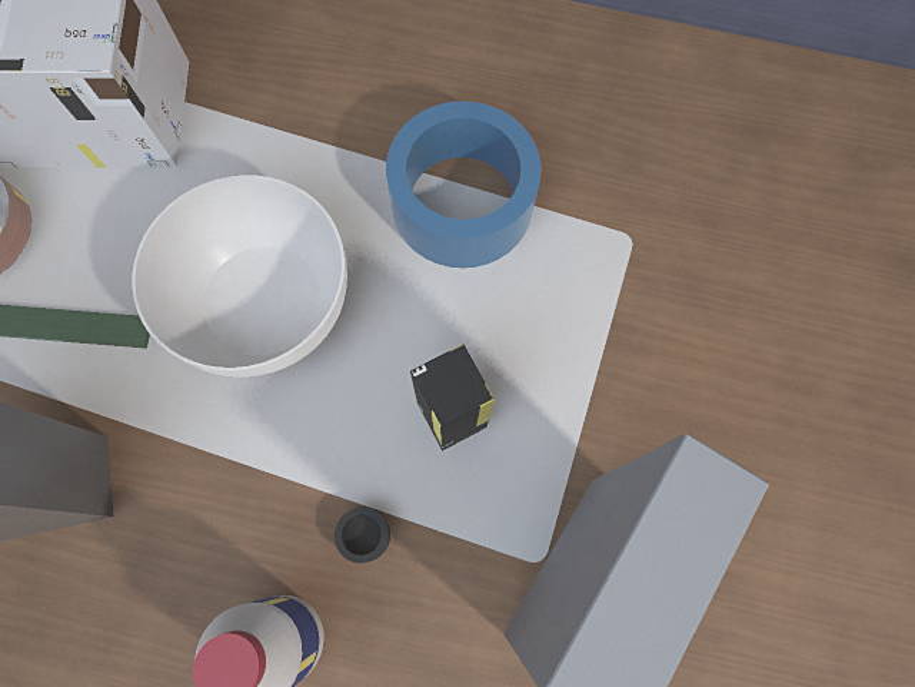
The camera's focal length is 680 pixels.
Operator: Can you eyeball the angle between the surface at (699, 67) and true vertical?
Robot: 90 deg.
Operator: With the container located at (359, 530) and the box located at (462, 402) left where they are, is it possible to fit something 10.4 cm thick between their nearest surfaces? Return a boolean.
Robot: False
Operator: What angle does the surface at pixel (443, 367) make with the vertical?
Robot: 90 deg.
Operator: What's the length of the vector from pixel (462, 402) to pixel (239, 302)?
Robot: 19.4 cm.
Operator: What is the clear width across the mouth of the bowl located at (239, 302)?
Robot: 12.6 cm.
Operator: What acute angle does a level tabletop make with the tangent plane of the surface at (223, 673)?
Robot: 0 deg.
